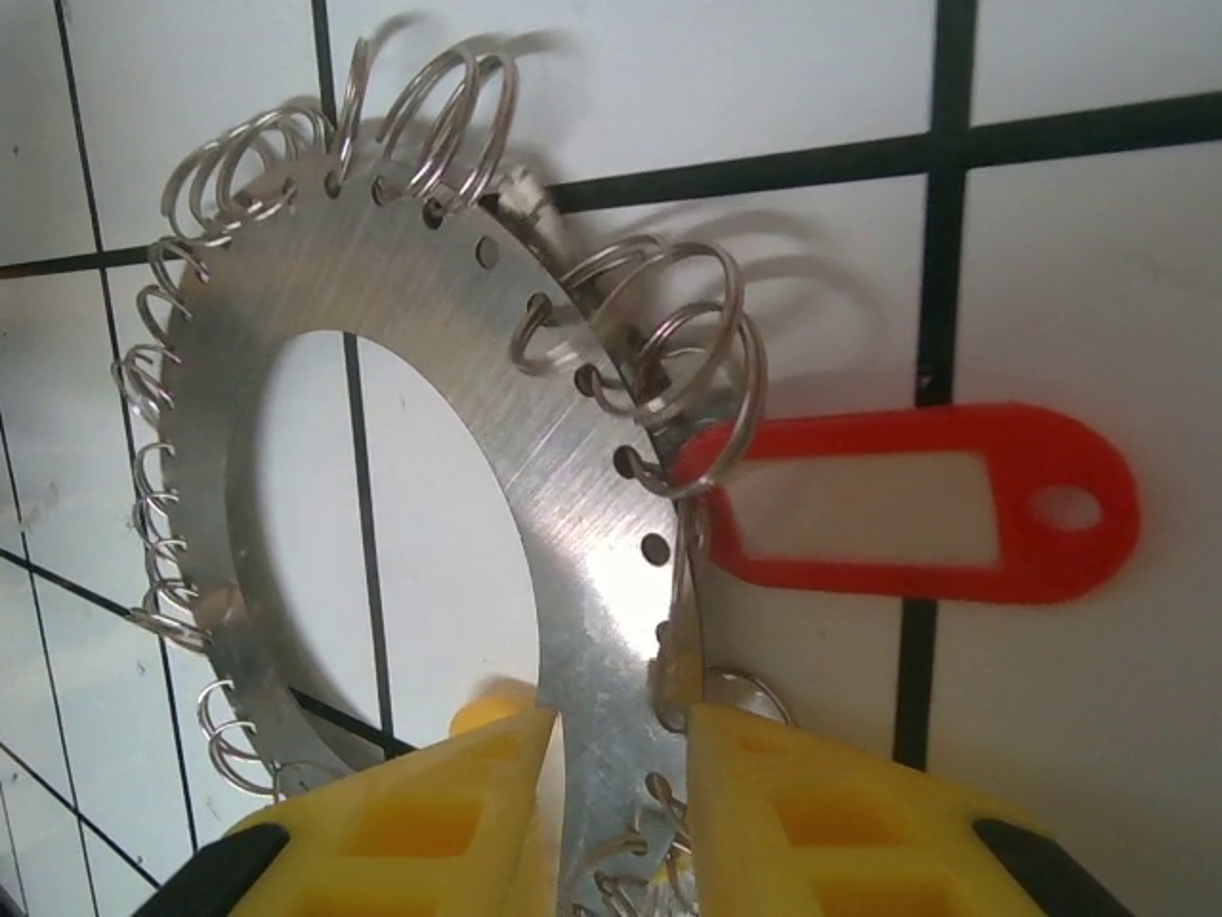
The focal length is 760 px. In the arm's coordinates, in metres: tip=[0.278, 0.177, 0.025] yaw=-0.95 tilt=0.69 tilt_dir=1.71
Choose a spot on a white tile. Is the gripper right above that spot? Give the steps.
White tile: pixel (1075, 707)
Where the gripper would land: (667, 715)
Offset right in the image ≈ 0.046 m
Offset up in the image ≈ 0.010 m
Image right, in the arm's axes = (cos(yaw), sin(yaw)) = (cos(-0.95), sin(-0.95)) = (0.582, -0.813)
Image up, in the arm's axes = (-sin(yaw), cos(yaw)) = (0.813, 0.582)
Move = offset right × image right + offset up × image up = 0.046 × (0.582, -0.813) + 0.010 × (0.813, 0.582) = (0.035, -0.032) m
Goal = tip + move = (0.278, 0.177) + (0.035, -0.032) = (0.313, 0.145) m
Distance to move = √(0.035² + (-0.032)²) = 0.047 m
Lined up (within 0.02 m)? 0.047 ≥ 0.02, so no
